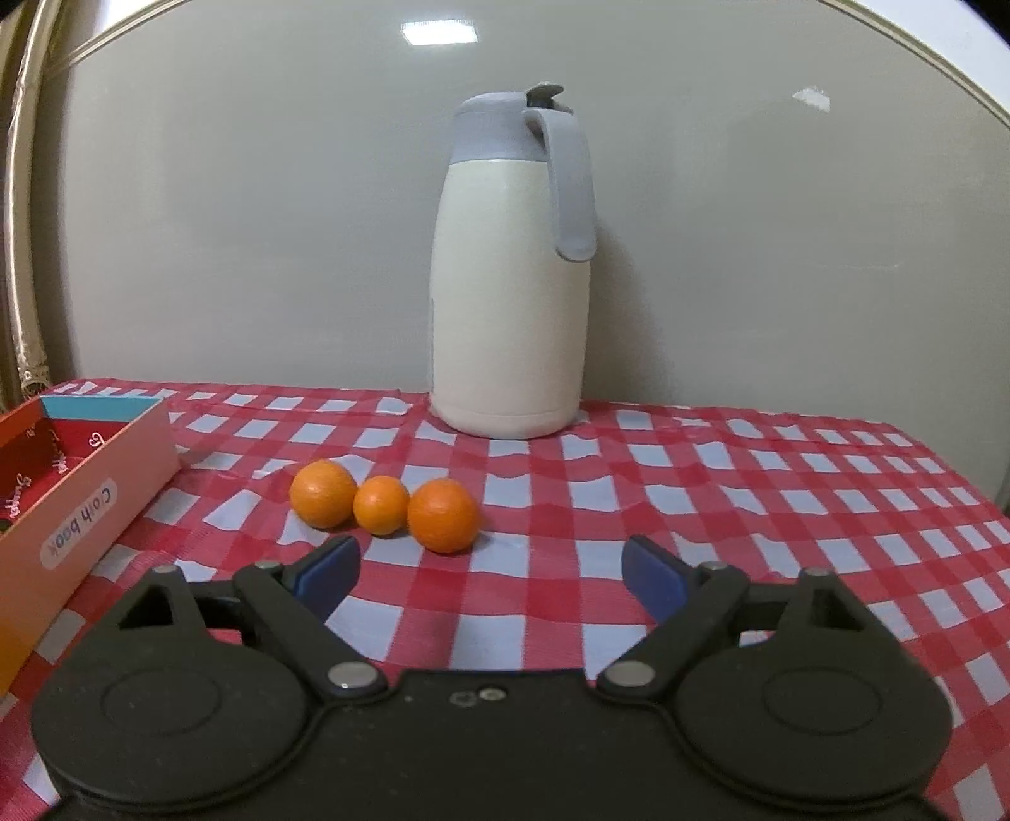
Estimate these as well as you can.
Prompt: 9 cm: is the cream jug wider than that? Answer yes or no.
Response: Yes

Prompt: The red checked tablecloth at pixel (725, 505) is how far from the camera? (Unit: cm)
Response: About 28.0 cm

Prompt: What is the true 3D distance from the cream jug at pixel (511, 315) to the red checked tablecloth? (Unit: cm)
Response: About 19.5 cm

